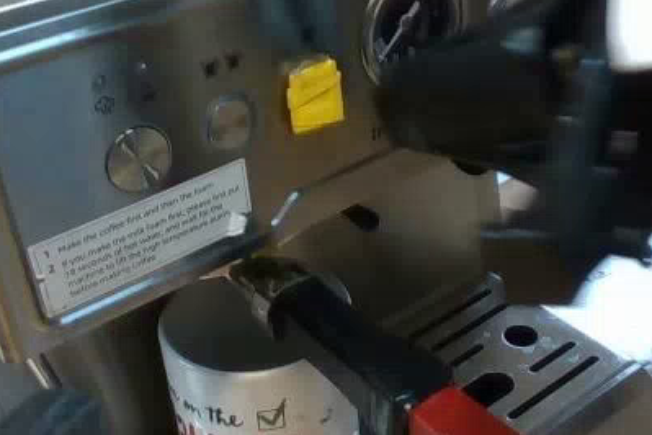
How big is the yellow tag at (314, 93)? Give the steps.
Actual size ≈ 2.2 cm
Edge pixels: (310, 61), (320, 128)
Apparent size = sqrt((320 - 310)^2 + (128 - 61)^2) = 68 px
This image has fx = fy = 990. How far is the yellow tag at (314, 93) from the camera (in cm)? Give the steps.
Distance from the camera = focal length * actual size / apparent size = 990 * 2.2 / 68 = 32.0 cm
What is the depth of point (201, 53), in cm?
27.4
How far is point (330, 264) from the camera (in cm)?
51.1
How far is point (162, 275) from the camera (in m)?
0.298
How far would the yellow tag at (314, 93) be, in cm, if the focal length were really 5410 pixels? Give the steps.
Distance from the camera = focal length * actual size / apparent size = 5410 * 2.2 / 68 = 175.0 cm
